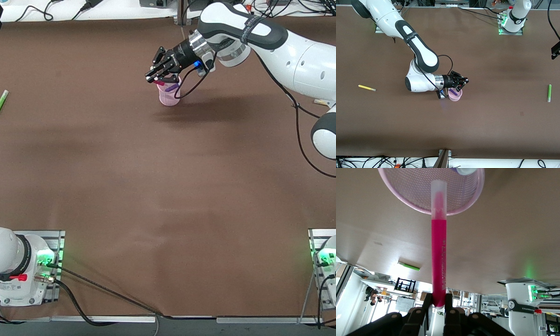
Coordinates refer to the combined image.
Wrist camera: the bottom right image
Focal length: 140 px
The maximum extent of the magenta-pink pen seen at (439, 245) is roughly 12.3cm.
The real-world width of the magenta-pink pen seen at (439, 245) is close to 1.3cm.
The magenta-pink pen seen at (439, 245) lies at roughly 12.4cm from the camera.
